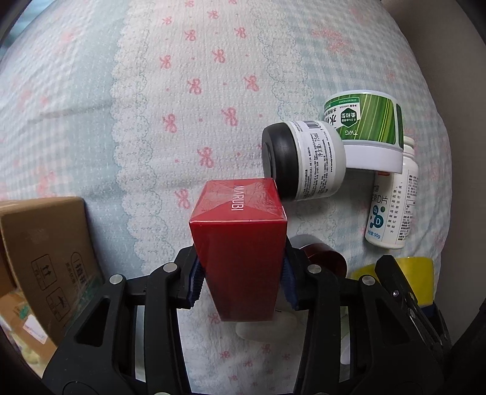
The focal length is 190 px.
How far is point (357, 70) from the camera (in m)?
0.152
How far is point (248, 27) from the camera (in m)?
0.138
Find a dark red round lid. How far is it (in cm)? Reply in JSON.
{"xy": [325, 258], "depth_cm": 11.8}
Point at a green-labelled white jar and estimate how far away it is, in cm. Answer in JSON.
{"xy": [367, 128], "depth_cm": 9.6}
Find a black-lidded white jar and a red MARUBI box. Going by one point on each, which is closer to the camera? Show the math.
Black-lidded white jar: pixel (301, 159), depth ≈ 9.8 cm
Red MARUBI box: pixel (238, 243), depth ≈ 7.6 cm
Comparison: 7.6 < 9.8
Closer to the camera: red MARUBI box
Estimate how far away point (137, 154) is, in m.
0.134
